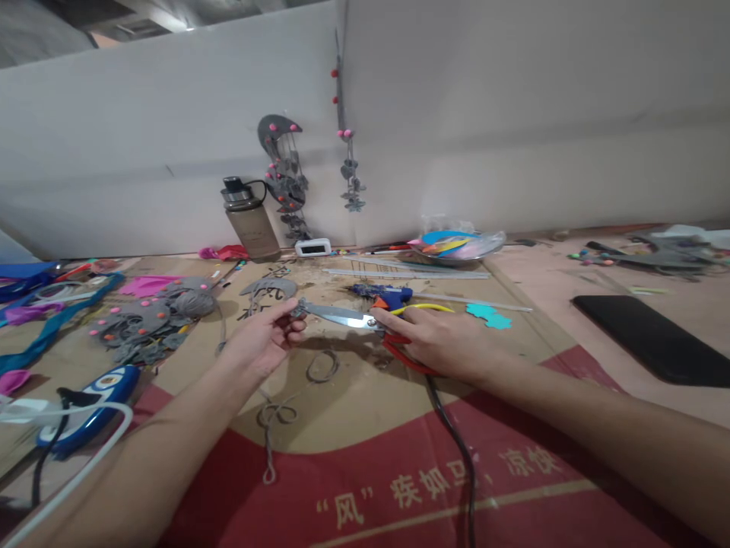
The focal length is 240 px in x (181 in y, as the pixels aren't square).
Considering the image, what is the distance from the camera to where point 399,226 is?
56.8 centimetres

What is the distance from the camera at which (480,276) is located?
0.490 metres

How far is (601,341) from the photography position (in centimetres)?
37.2

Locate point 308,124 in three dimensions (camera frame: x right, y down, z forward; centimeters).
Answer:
(-10.7, -37.1, 43.5)

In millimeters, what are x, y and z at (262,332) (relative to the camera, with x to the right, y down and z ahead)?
(-112, 85, 249)

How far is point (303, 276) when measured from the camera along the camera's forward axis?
1.630 ft

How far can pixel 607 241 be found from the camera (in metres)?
0.608

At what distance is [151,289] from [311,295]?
14.20 inches

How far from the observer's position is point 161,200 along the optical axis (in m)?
0.562

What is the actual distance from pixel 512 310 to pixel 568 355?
0.093 metres

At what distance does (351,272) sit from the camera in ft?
1.672

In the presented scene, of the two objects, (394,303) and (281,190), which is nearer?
(394,303)

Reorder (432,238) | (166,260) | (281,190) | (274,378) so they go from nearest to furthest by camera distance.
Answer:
(274,378), (281,190), (432,238), (166,260)

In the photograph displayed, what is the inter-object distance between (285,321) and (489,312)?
310 mm

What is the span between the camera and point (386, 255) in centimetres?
57.0

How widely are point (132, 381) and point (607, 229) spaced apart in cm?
102.3

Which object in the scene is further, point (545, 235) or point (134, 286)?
point (545, 235)

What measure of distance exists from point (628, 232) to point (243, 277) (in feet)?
2.898

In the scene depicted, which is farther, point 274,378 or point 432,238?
point 432,238

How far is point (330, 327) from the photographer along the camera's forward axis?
1.223 ft

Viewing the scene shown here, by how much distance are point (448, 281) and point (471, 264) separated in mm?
86

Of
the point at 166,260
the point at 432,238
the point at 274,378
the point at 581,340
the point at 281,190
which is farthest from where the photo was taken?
the point at 166,260

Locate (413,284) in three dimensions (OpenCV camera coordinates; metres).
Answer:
(0.088, 0.026, 0.474)
